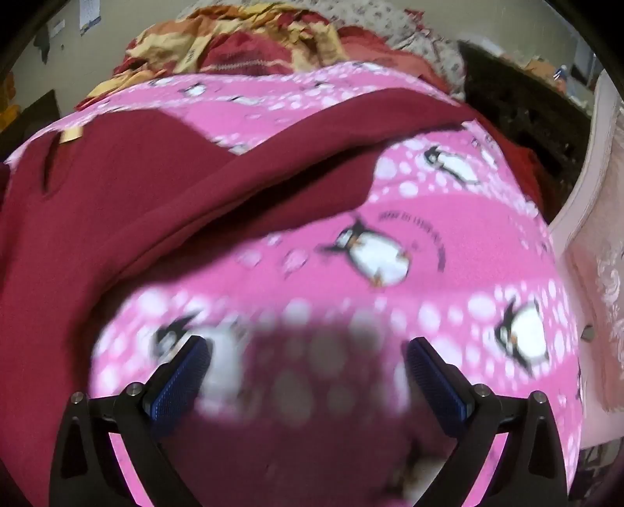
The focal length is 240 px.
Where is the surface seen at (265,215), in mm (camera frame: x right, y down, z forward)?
(-25, -31, 137)

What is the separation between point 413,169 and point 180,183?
168 millimetres

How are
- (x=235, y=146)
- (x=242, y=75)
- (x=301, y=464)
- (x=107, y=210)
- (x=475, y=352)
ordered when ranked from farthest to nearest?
(x=242, y=75)
(x=235, y=146)
(x=107, y=210)
(x=475, y=352)
(x=301, y=464)

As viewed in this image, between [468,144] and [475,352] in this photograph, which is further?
[468,144]

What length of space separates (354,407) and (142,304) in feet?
0.40

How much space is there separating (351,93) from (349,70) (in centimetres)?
11.9

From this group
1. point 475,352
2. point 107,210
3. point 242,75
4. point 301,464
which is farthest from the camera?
point 242,75

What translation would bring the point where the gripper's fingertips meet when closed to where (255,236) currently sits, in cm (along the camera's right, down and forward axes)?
(-3.3, -5.6, 1.3)

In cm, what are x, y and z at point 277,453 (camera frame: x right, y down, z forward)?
(-1.3, 8.1, 8.1)

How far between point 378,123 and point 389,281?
121 millimetres

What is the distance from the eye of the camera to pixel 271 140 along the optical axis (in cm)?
13.1

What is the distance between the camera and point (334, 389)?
3.99 inches

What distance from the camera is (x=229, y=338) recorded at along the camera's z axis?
112 millimetres

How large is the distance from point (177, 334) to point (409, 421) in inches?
4.85

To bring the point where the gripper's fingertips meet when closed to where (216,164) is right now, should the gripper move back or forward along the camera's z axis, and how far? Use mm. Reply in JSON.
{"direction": "forward", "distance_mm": 21}

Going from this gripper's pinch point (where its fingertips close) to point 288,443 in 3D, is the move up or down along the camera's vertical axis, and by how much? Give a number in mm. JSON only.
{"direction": "down", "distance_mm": 41}

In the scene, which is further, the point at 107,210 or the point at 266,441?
the point at 107,210

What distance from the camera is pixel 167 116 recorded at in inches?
5.91

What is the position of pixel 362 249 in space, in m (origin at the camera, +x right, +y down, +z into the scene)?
(0.032, -0.011, 0.139)

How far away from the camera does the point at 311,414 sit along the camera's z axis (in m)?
0.09

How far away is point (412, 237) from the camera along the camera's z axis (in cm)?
13.5

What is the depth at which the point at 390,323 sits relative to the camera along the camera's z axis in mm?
119

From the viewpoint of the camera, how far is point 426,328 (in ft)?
0.38

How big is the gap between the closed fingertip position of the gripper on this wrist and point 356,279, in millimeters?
40

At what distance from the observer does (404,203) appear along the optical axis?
5.76 inches
